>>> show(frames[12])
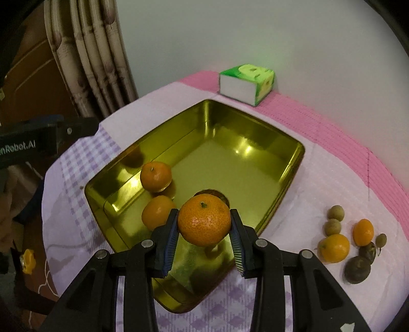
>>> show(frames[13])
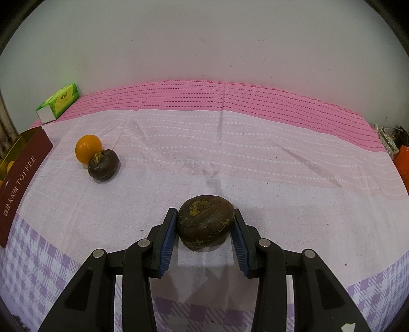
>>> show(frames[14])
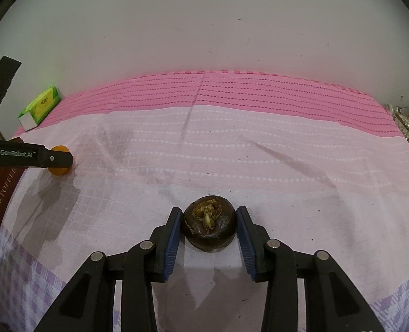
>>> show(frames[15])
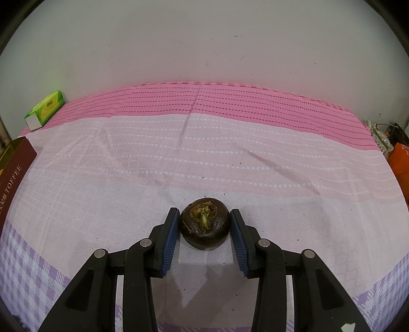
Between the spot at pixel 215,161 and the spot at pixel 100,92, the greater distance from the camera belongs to the spot at pixel 100,92.
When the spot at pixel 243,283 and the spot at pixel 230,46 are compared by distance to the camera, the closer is the spot at pixel 243,283.
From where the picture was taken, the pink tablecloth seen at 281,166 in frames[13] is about 16.0 cm away.
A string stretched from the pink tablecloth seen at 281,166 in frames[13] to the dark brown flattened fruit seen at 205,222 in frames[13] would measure 11.4 cm.
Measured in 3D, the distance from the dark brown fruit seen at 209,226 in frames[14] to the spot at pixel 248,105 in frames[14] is 18.5 cm.
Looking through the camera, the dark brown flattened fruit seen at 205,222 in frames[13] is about 9.4 cm away.
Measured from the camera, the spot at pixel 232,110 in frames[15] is 23.5 cm away.
